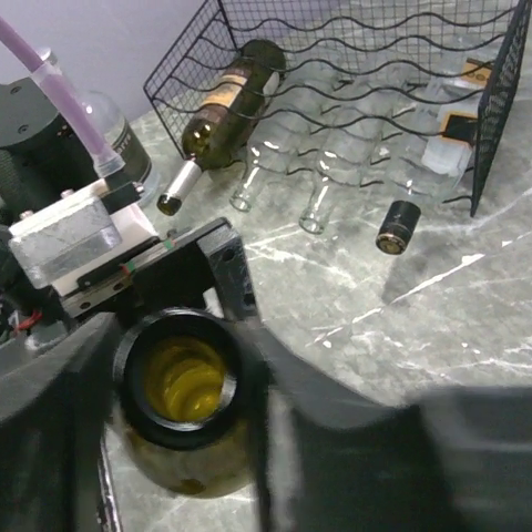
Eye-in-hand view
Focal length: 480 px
Can you tell me the distance from the gripper's fingers to the wine bottle seen at (183, 368)? In cm, please. Format: JSON
=> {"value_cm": 2.5}
